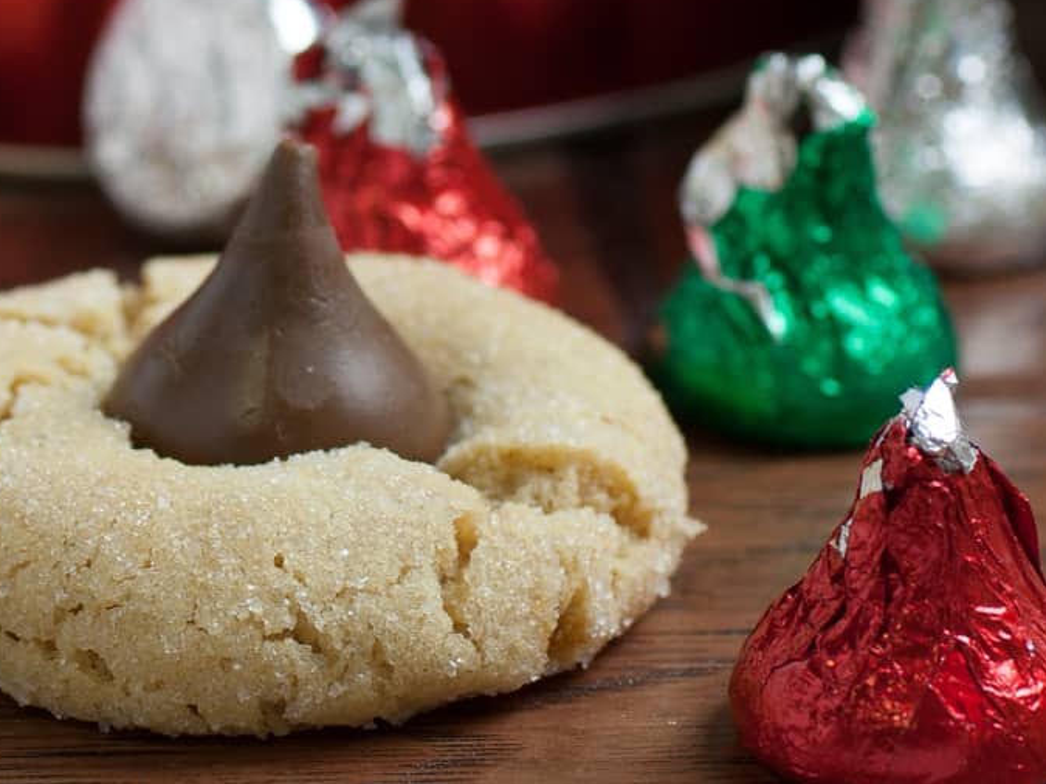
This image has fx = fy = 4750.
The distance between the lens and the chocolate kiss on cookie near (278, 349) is 310mm.
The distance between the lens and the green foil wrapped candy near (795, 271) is 335mm.
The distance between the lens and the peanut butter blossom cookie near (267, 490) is 304mm.
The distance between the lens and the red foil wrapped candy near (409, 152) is 347mm.
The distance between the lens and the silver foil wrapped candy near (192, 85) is 362mm.
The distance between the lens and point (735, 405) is 337mm.
